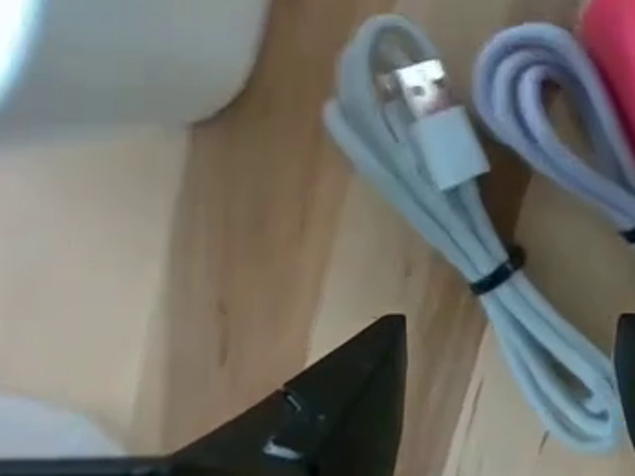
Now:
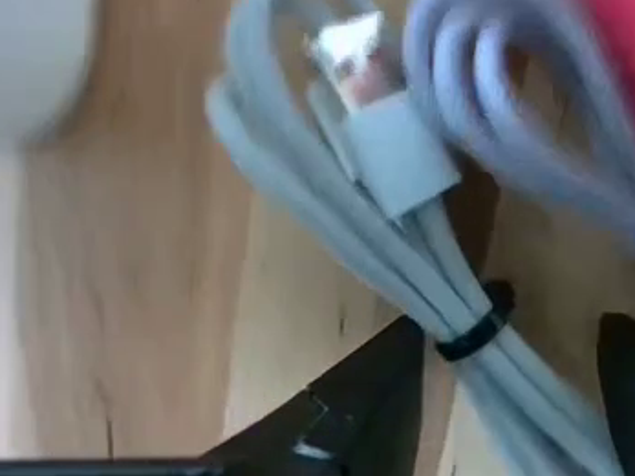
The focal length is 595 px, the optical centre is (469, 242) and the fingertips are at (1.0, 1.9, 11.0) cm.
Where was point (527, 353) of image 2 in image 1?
[535, 293]
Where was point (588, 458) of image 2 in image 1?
[579, 369]
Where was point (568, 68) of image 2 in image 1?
[583, 98]
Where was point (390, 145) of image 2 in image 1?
[443, 142]
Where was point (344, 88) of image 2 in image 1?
[415, 105]
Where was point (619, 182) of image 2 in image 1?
[612, 176]
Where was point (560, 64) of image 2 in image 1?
[578, 96]
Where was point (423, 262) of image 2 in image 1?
[462, 224]
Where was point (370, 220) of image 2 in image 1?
[426, 193]
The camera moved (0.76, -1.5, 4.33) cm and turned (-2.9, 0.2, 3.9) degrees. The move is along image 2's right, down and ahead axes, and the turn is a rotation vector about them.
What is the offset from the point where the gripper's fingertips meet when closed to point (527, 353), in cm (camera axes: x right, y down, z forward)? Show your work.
Match in image 1: (535, 293)
Lens distortion: small
With the camera's turn undone = (535, 293) rotated by (2.9, -0.2, -3.9) degrees = (535, 258)
Parallax in y = 258 - 353 = -95 px
Pixels from centre = 258 - 242 = 16 px
Depth = (focal length * move down - pixels from centre * move ahead) / parallax = (595 * (-1.5) - 16 * 4.33) / (-95) = (-892.5 - 69.28) / (-95) = -961.78 / (-95) = 10.1 cm
Right of the camera = (x - centre x) * depth / focal length = (527 - 469) * 10.1 / 595 = 1.0 cm
Down from the camera = (y - centre y) * depth / focal length = (353 - 242) * 10.1 / 595 = 1.9 cm
From the fingertips = (right, down, depth) - fingertips = (1.0, 1.9, 10.1) - (1.0, 1.9, 11.0) = (0.0, 0.0, -0.9) cm
Between the fingers? yes
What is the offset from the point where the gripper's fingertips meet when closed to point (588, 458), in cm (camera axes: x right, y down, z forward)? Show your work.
Match in image 1: (579, 369)
Lens distortion: small
With the camera's turn undone = (579, 369) rotated by (2.9, -0.2, -3.9) degrees = (583, 330)
Parallax in y = 330 - 458 = -128 px
Pixels from centre = 330 - 242 = 88 px
Depth = (focal length * move down - pixels from centre * move ahead) / parallax = (595 * (-1.5) - 88 * 4.33) / (-128) = (-892.5 - 381.04) / (-128) = -1273.54 / (-128) = 9.9 cm
Right of the camera = (x - centre x) * depth / focal length = (588 - 469) * 9.9 / 595 = 2.0 cm
Down from the camera = (y - centre y) * depth / focal length = (458 - 242) * 9.9 / 595 = 3.6 cm
From the fingertips = (right, down, depth) - fingertips = (2.0, 3.6, 9.9) - (1.0, 1.9, 11.0) = (1.0, 1.7, -1.1) cm
Between the fingers? maybe
